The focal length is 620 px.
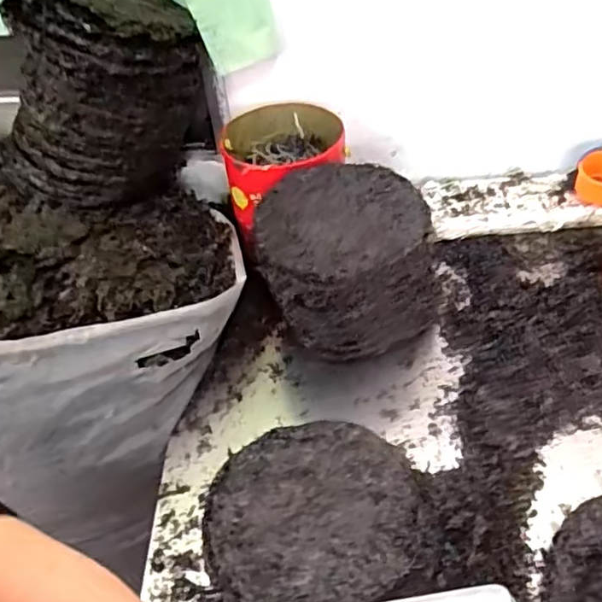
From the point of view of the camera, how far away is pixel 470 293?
34.25 inches

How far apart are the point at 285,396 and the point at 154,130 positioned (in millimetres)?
370

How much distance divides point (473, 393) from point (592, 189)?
42.0cm

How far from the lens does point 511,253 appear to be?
91.3 centimetres

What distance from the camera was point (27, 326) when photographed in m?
0.684

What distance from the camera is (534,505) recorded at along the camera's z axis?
0.648 meters

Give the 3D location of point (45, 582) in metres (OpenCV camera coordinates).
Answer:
(-0.116, 0.131, 0.292)

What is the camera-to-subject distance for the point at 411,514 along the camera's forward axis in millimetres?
584

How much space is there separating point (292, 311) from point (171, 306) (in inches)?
5.61

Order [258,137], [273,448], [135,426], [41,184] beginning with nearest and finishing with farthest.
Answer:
[273,448] → [135,426] → [41,184] → [258,137]

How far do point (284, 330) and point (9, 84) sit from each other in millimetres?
553

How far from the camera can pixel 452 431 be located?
719mm

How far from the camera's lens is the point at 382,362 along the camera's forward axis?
79.1 cm

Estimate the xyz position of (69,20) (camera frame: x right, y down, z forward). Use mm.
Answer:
(-243, -298, 701)

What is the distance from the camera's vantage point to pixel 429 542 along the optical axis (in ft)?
1.999

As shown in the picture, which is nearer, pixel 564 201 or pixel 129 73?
pixel 129 73

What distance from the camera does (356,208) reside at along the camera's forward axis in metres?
0.747

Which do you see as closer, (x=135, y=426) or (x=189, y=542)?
(x=189, y=542)

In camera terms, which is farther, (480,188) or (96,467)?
(480,188)

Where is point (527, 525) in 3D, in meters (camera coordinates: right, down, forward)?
(0.245, 0.243, 0.634)

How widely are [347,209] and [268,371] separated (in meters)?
0.230

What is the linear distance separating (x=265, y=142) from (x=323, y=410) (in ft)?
1.334

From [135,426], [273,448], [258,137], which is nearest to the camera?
[273,448]
